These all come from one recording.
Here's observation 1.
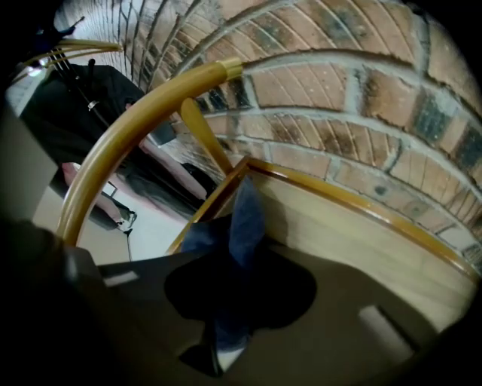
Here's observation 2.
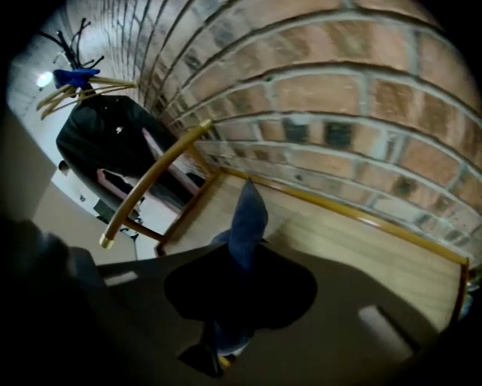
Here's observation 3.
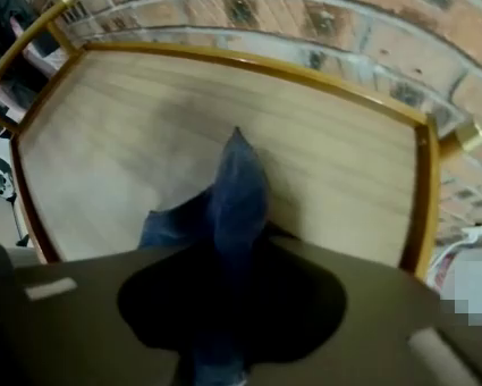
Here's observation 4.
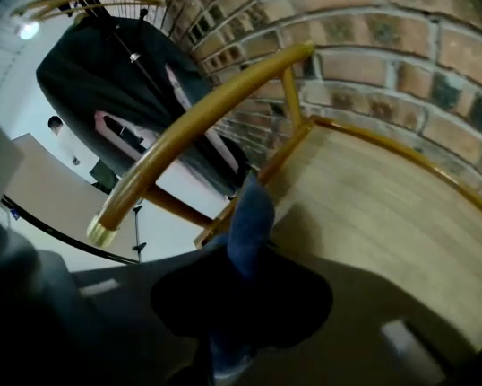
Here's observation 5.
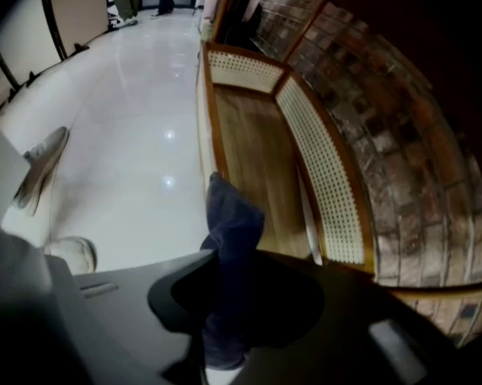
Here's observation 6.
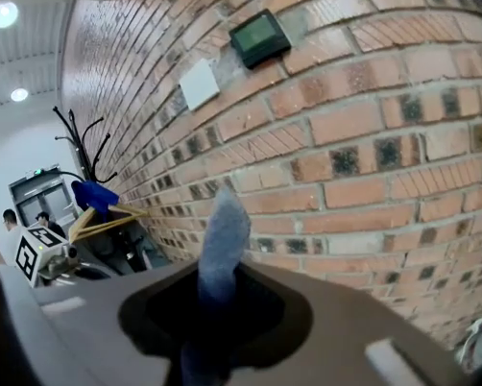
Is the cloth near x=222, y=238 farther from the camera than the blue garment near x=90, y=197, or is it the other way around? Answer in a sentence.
The blue garment is more distant.

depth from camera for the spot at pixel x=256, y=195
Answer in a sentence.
The camera is 33.2 centimetres from the spot at pixel x=256, y=195.

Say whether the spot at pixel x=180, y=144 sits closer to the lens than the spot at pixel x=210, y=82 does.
No

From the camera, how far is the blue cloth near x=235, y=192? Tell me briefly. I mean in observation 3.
Depth: 9.9 centimetres.

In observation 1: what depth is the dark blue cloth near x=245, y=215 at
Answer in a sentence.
It's about 9.6 centimetres away.

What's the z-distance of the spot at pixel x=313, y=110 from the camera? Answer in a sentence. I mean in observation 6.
I'd estimate 21.3 centimetres.

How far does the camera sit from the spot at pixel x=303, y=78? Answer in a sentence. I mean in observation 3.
It's about 13.1 centimetres away.

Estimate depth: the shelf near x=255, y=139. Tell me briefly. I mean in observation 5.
Maybe 34.6 centimetres.

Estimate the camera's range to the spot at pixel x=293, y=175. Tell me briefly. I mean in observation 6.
Roughly 27.7 centimetres.

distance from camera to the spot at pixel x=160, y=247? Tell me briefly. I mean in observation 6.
Roughly 80.0 centimetres.

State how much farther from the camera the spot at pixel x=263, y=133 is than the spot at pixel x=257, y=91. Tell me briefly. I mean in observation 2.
7.3 centimetres, approximately.

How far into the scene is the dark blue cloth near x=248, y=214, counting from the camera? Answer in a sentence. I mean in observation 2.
The camera is 9.7 centimetres from the dark blue cloth near x=248, y=214.

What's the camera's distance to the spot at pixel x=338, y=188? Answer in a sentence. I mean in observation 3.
It's 11.5 centimetres away.

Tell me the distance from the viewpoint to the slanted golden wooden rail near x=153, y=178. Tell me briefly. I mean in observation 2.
20.9 centimetres from the camera.

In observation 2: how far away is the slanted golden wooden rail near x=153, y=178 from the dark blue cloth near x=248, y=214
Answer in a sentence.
That's roughly 23.0 centimetres.

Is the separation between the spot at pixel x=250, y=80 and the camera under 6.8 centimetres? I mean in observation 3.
No

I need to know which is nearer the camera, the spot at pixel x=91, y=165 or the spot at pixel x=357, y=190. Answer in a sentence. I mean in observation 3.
The spot at pixel x=357, y=190 sits closer.

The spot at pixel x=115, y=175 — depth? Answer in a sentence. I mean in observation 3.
Its depth is about 14.0 centimetres.

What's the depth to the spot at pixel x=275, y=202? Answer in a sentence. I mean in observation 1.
I'd say 12.7 centimetres.

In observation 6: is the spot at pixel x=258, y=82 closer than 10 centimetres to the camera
No

